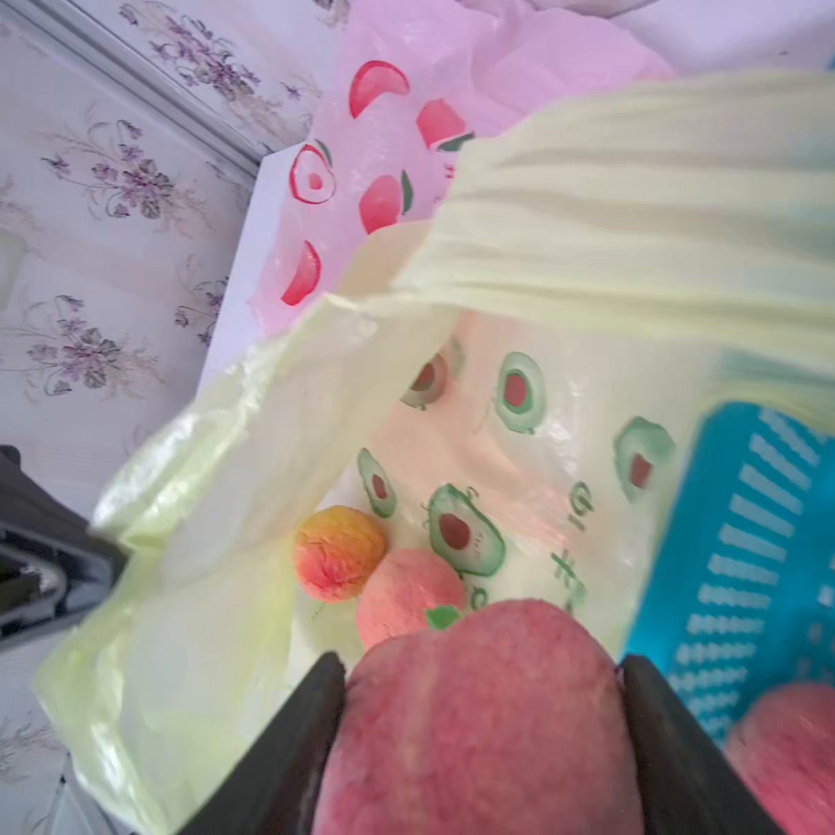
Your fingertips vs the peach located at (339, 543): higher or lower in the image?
lower

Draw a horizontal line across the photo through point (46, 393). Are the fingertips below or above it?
below

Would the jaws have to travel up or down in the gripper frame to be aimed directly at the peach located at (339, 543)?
down

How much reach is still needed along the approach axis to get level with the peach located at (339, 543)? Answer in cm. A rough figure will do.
20

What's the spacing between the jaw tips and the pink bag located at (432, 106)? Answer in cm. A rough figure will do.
42

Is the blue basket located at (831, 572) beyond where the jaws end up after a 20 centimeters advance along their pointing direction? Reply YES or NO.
NO

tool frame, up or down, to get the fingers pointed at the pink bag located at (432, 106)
up

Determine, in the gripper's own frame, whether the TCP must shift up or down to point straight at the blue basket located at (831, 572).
down

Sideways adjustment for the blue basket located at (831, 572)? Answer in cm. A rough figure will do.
right 16

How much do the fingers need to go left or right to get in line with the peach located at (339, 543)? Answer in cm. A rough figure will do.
left 10

